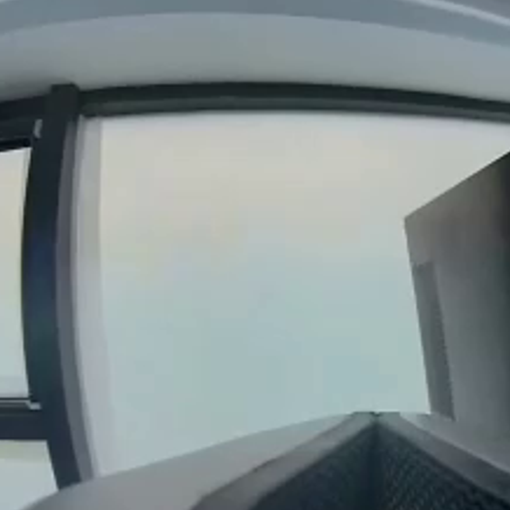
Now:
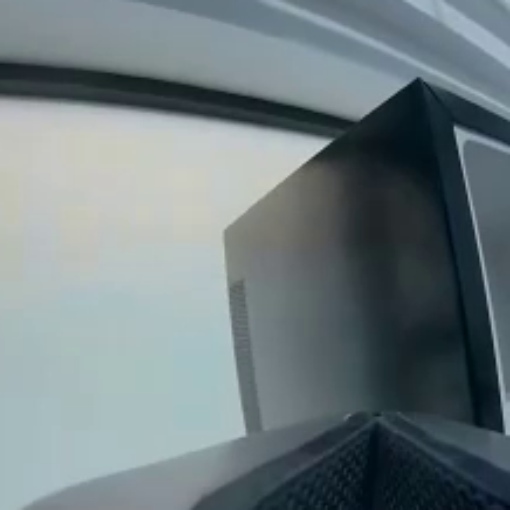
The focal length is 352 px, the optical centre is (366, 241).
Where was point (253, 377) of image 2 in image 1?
[444, 350]
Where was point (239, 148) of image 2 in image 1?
[381, 138]
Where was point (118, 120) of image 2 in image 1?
[267, 124]
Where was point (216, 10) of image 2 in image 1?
[348, 11]
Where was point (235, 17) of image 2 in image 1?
[366, 15]
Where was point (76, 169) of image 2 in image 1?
[236, 172]
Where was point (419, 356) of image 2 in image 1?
out of view
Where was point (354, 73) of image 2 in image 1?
[486, 53]
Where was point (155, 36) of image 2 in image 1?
[294, 43]
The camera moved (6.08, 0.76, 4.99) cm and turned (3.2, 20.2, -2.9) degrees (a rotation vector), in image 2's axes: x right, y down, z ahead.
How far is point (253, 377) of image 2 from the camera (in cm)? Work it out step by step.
In image 1: (444, 350)
Lens distortion: too large to triangulate
Depth ≈ 35.3 cm
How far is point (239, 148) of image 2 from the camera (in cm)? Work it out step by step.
In image 1: (381, 138)
Lens distortion: too large to triangulate
Depth ≈ 103.5 cm
